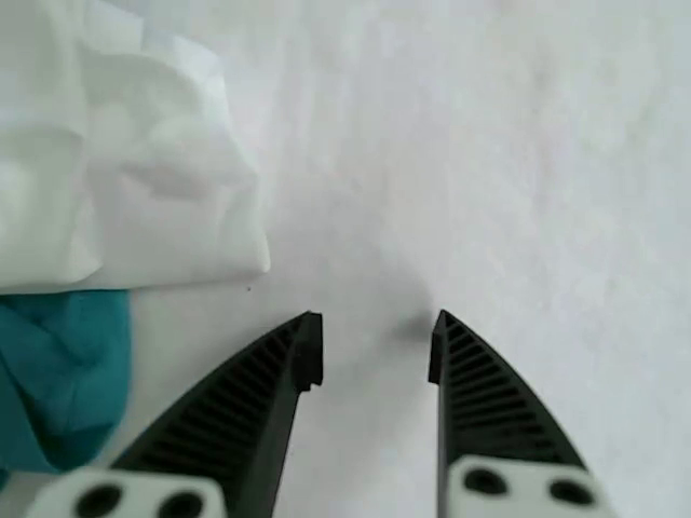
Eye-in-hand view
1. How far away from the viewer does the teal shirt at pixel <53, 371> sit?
5.2 inches
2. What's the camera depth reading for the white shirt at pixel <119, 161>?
5.0 inches
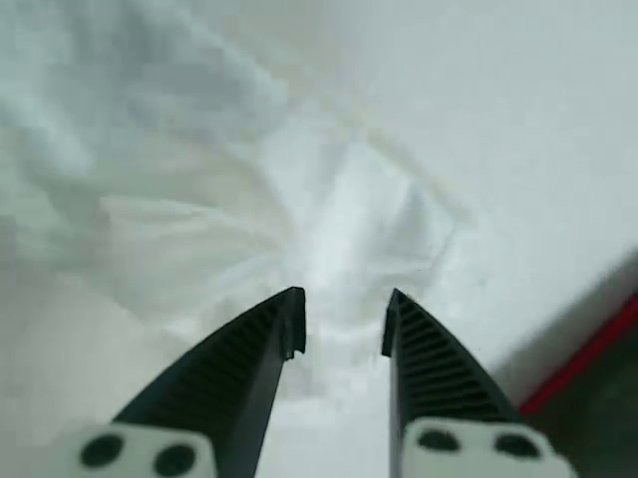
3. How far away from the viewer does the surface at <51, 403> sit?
8.2 inches
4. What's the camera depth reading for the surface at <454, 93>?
7.5 inches
